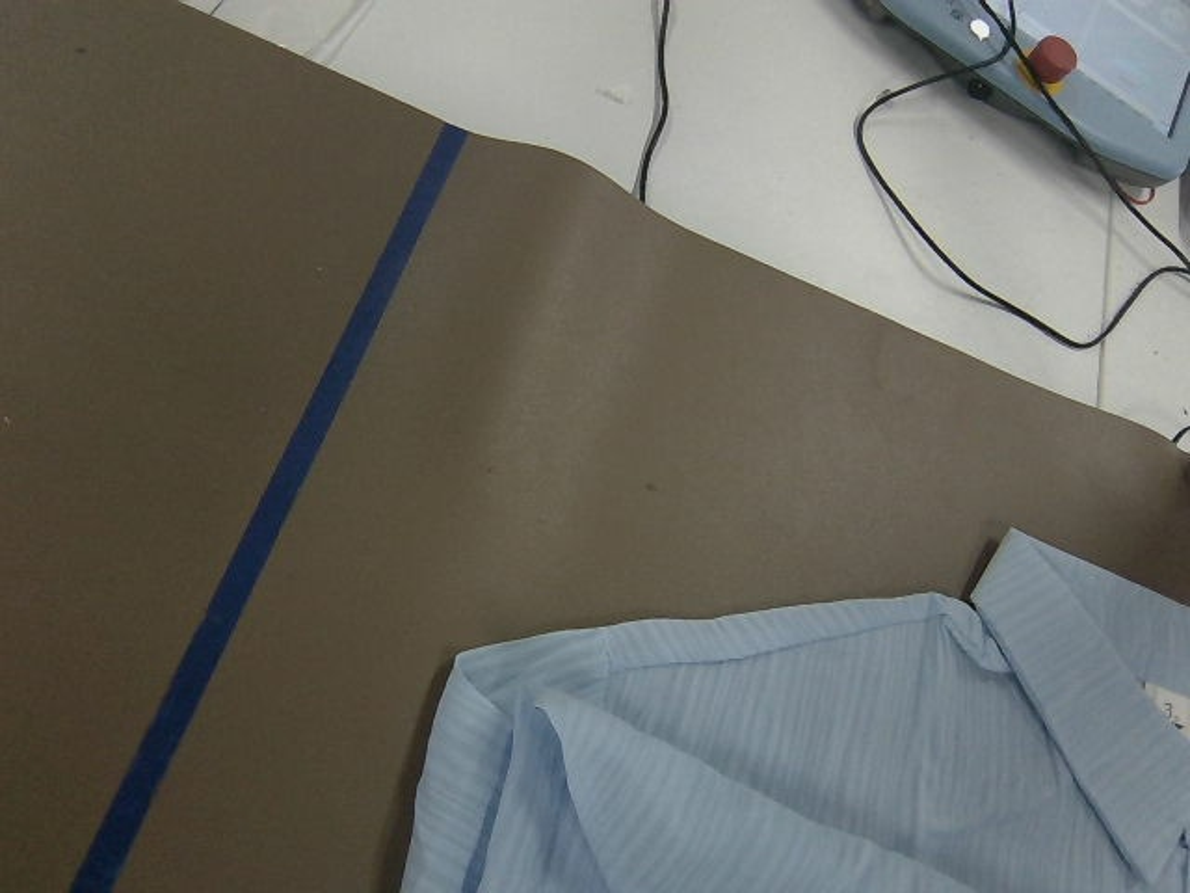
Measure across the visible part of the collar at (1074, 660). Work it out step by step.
Real span ≈ 13.0 cm
Endpoints: (1004, 540), (1178, 837)
Apparent span = sqrt((1178 - 1004)^2 + (837 - 540)^2) = 344 px
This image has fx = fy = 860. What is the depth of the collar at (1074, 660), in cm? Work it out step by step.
Depth = focal length * real span / apparent span = 860 * 13.0 / 344 = 32.5 cm
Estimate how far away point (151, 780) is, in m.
0.248
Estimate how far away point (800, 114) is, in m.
0.553
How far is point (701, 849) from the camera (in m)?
0.284
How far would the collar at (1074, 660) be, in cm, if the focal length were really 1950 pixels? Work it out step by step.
Depth = focal length * real span / apparent span = 1950 * 13.0 / 344 = 73.7 cm
